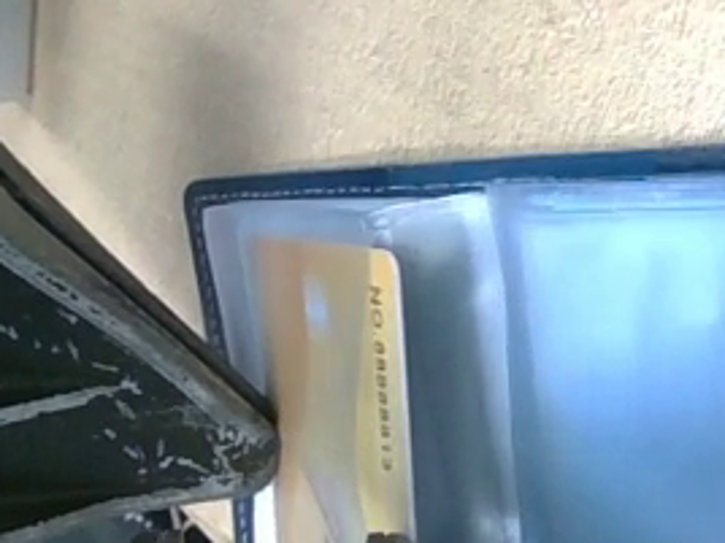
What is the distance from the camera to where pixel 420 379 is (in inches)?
6.45

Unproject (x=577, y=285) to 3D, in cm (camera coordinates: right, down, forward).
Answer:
(2.5, 0.2, 13.9)

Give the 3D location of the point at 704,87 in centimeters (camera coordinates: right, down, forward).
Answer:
(3.7, -2.0, 13.2)

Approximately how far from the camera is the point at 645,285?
5.15 inches

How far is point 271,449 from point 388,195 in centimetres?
5.1

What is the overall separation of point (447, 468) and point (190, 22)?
3.62 inches

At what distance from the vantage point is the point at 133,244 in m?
0.235

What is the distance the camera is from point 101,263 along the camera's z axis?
0.174 metres

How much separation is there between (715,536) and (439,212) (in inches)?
2.15

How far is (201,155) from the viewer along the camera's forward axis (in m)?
0.210

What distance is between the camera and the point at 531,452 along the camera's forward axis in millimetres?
148

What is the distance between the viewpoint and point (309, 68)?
18.2cm

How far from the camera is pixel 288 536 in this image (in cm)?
19.7

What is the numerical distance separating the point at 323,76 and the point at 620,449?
7.5 centimetres

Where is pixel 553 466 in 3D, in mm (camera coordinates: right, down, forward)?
(23, 24, 146)

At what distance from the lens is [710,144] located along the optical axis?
0.132 m

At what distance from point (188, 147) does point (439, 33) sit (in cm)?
6.7
